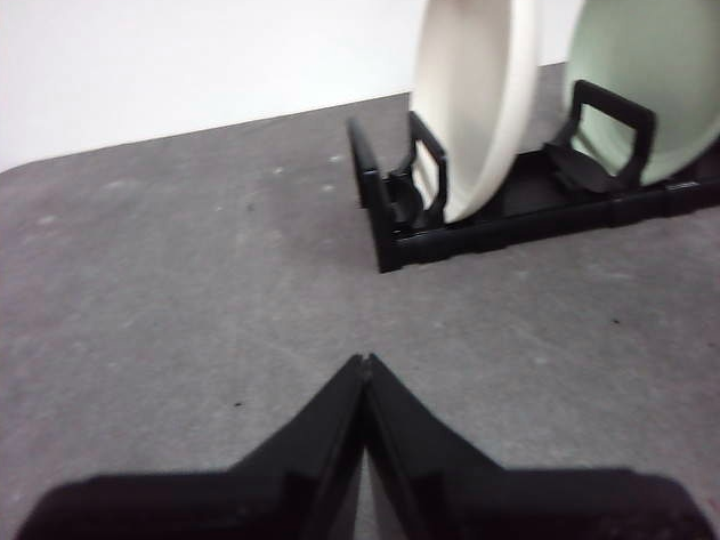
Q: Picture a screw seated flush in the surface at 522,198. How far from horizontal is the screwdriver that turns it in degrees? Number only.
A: 90
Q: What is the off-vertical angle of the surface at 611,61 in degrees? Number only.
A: 20
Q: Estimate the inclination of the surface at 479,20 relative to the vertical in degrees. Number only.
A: 5
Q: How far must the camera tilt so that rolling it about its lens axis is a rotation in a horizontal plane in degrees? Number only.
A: 56
